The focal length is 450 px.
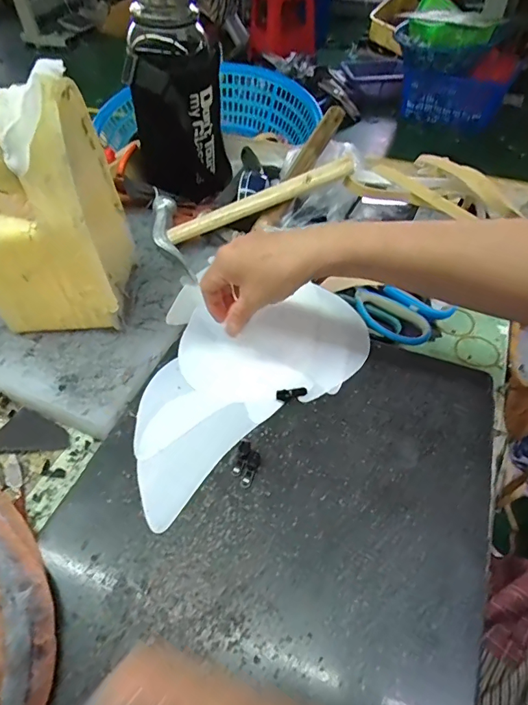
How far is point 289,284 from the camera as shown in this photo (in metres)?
0.35

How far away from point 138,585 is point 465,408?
300 mm

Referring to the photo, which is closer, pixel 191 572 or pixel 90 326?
pixel 191 572

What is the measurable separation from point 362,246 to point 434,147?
2.18 metres

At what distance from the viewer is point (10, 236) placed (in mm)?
358

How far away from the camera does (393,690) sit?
0.873 ft

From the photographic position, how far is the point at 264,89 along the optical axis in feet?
3.66

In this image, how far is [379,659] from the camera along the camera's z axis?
277mm

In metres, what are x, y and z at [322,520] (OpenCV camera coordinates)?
(0.044, 0.125, 0.331)

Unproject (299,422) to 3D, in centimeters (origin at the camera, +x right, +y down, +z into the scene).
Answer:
(3.1, 6.1, 38.6)

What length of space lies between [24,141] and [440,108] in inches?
92.71

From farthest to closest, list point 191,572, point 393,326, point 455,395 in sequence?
point 393,326
point 455,395
point 191,572

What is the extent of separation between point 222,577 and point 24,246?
0.30m

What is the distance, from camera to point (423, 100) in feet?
7.09

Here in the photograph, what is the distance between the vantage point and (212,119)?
0.58 m

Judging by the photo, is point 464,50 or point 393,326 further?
point 464,50

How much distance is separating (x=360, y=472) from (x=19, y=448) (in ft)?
0.97

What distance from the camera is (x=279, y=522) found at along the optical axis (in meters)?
0.33

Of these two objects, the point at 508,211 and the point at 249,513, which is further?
the point at 508,211

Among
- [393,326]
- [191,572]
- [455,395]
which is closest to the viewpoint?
[191,572]

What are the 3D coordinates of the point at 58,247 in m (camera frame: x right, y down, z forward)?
(-0.170, -0.087, 0.368)

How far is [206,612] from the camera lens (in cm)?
29.2

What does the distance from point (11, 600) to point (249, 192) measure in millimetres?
471
